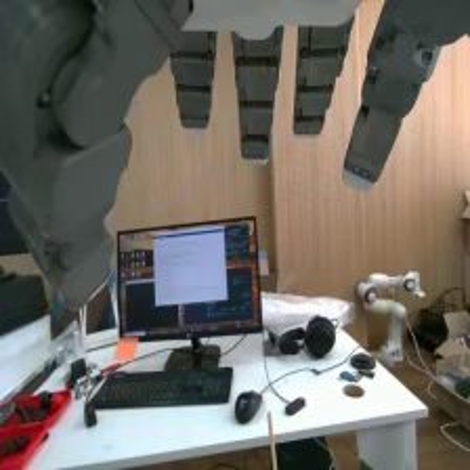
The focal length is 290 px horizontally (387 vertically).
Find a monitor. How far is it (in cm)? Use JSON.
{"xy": [189, 278], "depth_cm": 106.3}
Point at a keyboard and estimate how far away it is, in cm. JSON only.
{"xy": [162, 387], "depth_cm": 91.1}
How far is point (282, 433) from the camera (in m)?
0.706
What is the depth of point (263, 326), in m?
1.030
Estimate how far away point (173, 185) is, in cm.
269.7
